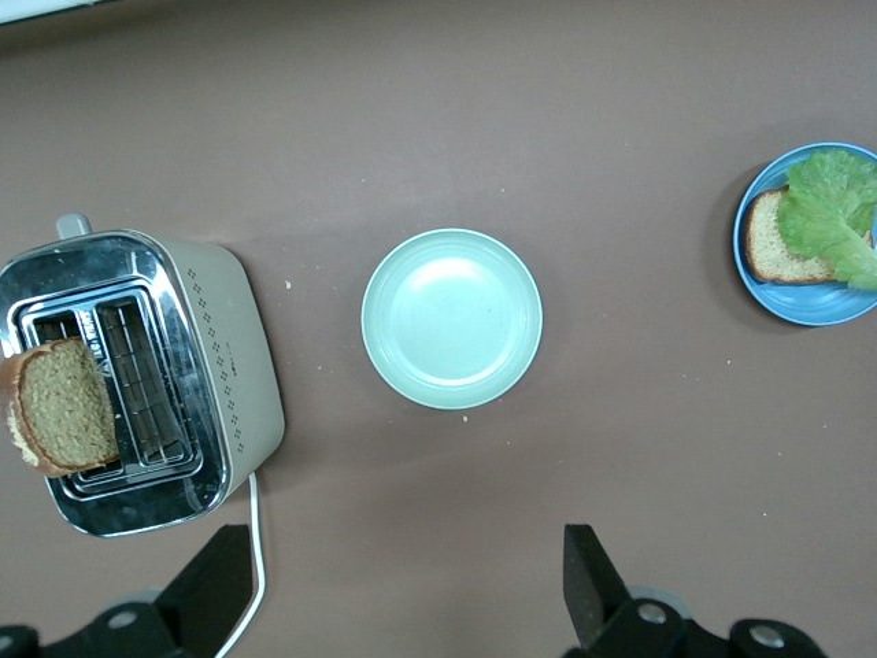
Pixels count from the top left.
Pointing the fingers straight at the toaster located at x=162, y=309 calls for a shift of 8.5in left and 2.4in up.
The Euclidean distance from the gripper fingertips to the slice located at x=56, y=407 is 14.9in.
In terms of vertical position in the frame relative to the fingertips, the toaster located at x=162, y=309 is further up.
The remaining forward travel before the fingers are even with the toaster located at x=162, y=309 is 10.4in.
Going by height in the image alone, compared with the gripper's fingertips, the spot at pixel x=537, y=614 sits lower.
